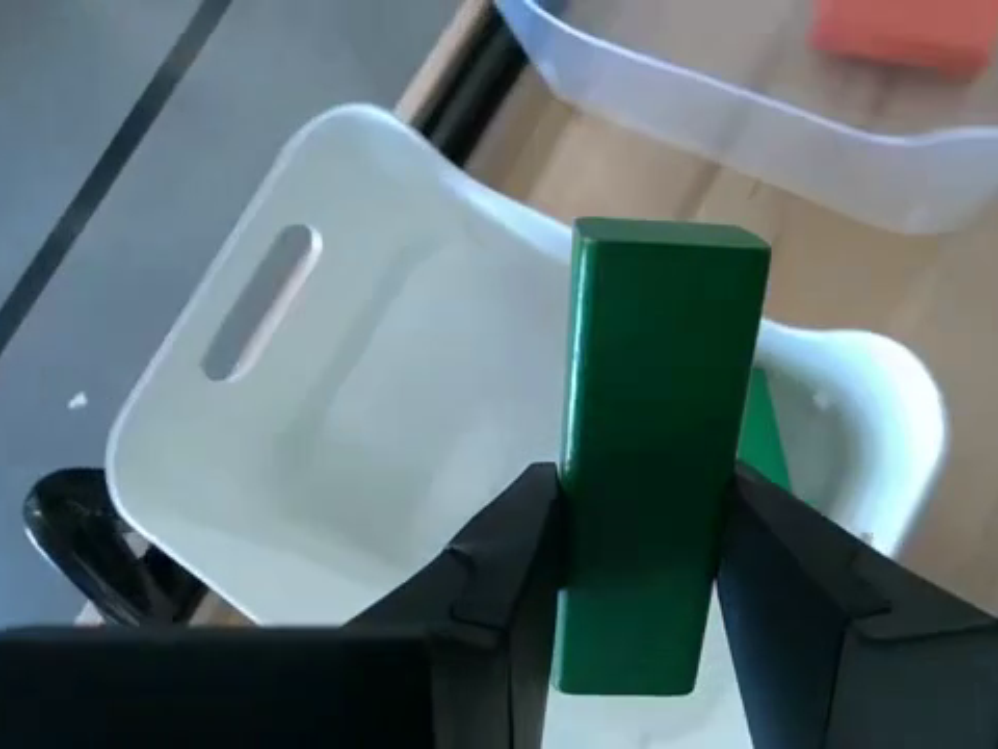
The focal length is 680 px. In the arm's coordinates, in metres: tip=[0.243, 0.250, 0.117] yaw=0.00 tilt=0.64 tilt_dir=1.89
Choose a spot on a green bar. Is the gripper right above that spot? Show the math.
Green bar: pixel (660, 450)
Where the gripper would land: (638, 498)
Gap right in the picture ≈ 0.006 m
Gap up in the picture ≈ 0.005 m
Picture right, in the arm's axes = (cos(yaw), sin(yaw)) = (cos(0.00), sin(0.00)) = (1.000, 0.000)
Picture up, in the arm's axes = (-sin(yaw), cos(yaw)) = (0.000, 1.000)
Move = gap right × picture right + gap up × picture up = 0.006 × (1.000, 0.000) + 0.005 × (0.000, 1.000) = (0.006, 0.005) m
Goal = tip + move = (0.243, 0.250) + (0.006, 0.005) = (0.249, 0.255) m
Length of the move = √(0.006² + 0.005²) = 0.008 m
Lined up (within 0.02 m)? 0.008 < 0.02, so yes
